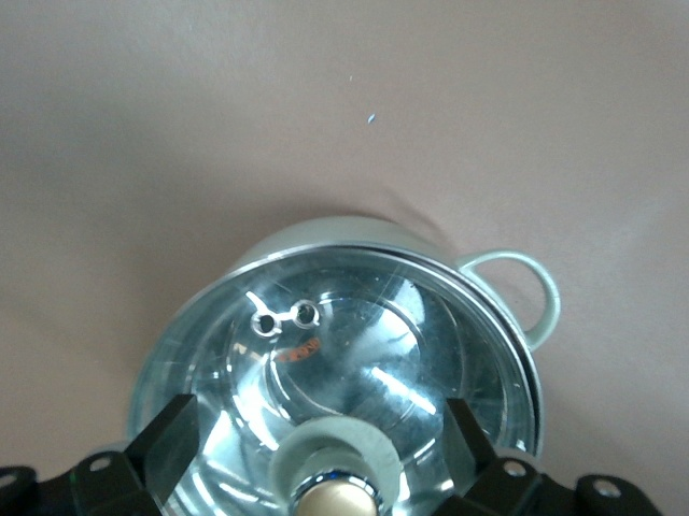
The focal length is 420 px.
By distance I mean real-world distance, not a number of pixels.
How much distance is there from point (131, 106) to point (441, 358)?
1.052 ft

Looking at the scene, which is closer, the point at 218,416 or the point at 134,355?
the point at 218,416

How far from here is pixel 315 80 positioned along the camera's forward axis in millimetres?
340

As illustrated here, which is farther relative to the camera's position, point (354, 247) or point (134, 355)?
point (134, 355)

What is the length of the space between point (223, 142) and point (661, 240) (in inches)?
15.58

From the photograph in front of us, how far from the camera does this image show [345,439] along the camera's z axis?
207 mm

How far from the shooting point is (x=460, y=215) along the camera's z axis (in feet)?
1.193

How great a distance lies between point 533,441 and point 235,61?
35.0 centimetres

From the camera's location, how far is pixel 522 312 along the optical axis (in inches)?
14.99

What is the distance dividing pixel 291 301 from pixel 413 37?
237 millimetres

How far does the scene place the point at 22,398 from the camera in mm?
383

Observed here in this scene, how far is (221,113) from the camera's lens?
13.51 inches

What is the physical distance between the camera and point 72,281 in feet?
1.197

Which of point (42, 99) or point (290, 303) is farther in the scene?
point (42, 99)

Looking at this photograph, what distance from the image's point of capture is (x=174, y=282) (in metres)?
0.367

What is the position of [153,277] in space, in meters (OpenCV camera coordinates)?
(-0.171, 0.013, 0.366)

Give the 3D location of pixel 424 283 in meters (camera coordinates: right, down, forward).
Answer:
(0.045, 0.012, 0.243)
